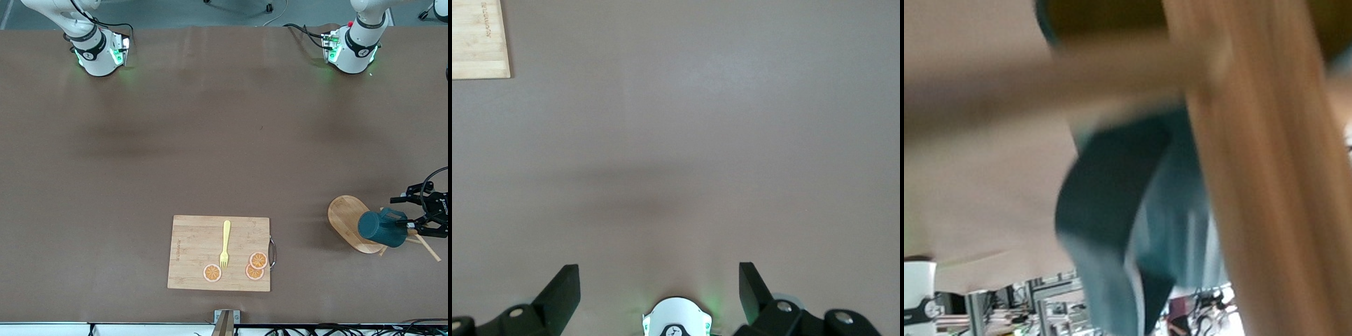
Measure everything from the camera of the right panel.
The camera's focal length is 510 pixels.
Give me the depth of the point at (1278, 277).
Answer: 2.9 inches
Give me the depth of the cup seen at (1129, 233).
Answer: 5.1 inches
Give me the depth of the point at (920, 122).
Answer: 2.8 inches
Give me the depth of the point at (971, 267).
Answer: 56.9 inches
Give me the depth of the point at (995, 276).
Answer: 64.2 inches
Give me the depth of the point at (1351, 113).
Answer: 3.2 inches
